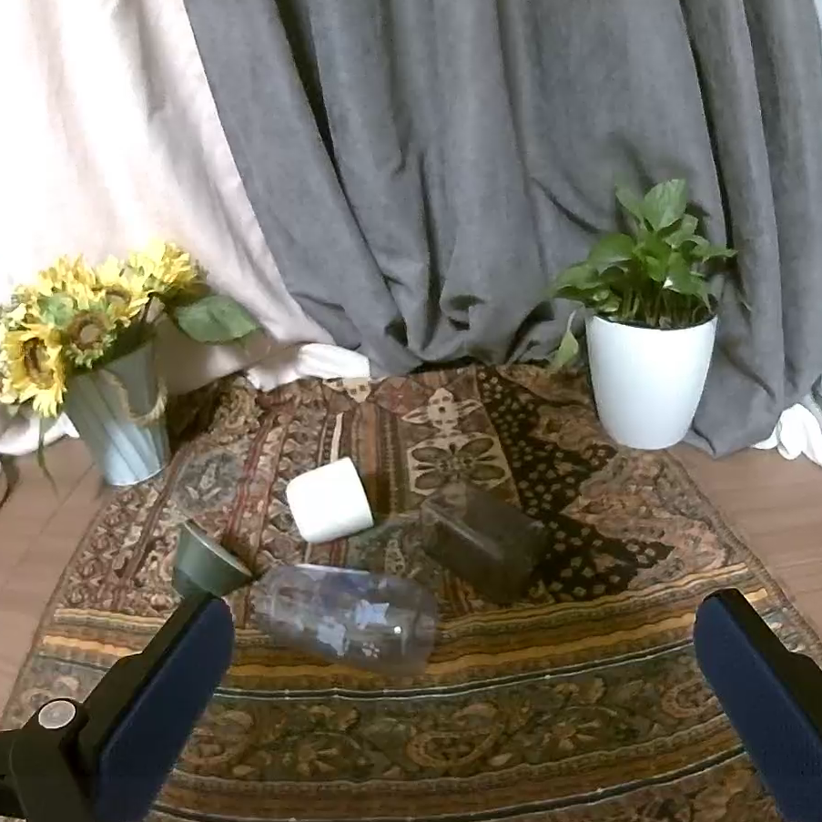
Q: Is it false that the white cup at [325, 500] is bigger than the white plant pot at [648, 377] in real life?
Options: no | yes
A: yes
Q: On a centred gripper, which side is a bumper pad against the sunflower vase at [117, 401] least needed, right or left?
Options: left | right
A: right
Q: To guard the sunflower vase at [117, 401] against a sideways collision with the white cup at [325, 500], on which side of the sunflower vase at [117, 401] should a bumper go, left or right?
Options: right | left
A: right
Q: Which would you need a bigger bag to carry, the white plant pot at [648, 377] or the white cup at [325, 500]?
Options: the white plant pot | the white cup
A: the white plant pot
